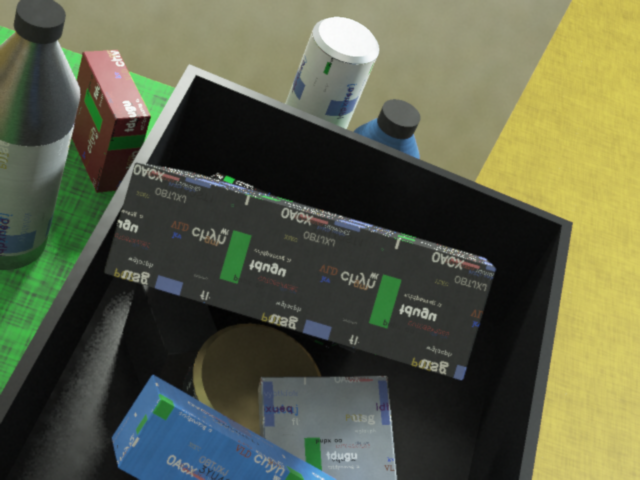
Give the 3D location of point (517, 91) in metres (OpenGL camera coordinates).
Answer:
(0.212, 0.159, -1.430)

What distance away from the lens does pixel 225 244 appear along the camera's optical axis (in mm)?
740

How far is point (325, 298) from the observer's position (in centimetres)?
73.6

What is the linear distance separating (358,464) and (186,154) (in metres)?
0.32

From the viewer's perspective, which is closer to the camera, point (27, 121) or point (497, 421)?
point (27, 121)

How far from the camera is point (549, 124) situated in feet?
7.87

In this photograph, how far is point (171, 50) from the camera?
1.47 meters

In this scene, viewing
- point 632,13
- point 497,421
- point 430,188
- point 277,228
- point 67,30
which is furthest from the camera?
point 632,13

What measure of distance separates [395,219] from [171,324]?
213mm

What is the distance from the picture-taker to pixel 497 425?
0.90m

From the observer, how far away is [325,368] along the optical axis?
3.137 feet

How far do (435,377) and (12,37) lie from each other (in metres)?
0.39

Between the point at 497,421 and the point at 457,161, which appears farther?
the point at 457,161

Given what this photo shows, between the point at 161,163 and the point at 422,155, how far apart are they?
0.59 meters

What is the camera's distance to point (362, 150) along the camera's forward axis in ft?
3.15

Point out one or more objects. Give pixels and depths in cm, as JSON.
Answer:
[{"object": "bottle", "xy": [33, 129], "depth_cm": 84.0}]

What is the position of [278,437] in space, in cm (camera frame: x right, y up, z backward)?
(-2.4, -11.6, -77.9)

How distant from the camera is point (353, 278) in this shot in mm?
734
